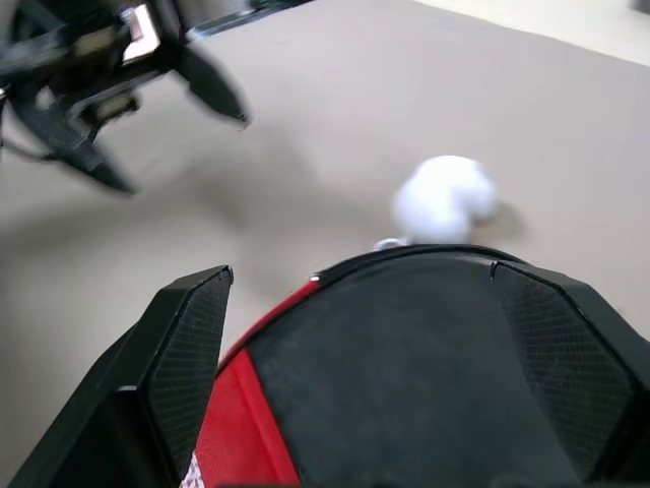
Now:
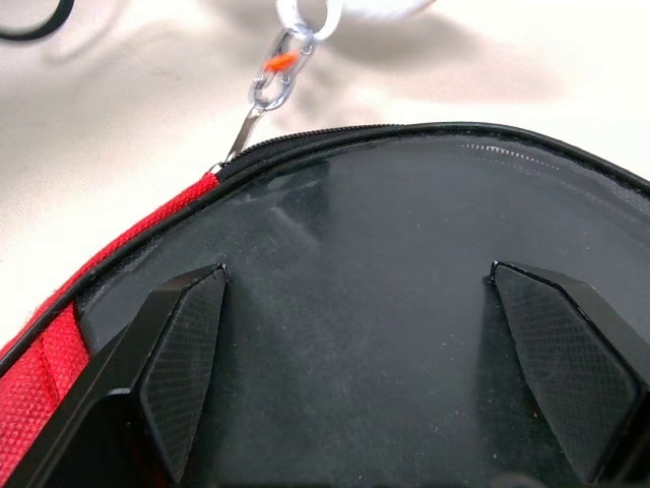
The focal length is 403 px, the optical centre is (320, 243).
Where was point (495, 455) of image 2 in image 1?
out of view
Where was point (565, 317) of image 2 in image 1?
on the gripper
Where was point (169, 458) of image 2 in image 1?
on the gripper
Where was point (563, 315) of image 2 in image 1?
on the gripper
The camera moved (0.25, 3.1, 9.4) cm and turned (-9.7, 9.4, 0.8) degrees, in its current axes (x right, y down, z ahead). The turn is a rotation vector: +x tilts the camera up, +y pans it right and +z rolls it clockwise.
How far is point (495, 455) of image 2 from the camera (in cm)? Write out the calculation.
In image 1: out of view, so can't triangulate
Depth by eye ≈ 8.3 cm
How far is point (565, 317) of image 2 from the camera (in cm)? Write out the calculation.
In image 1: it moves with the camera, so can't triangulate
Depth by eye ≈ 7.2 cm
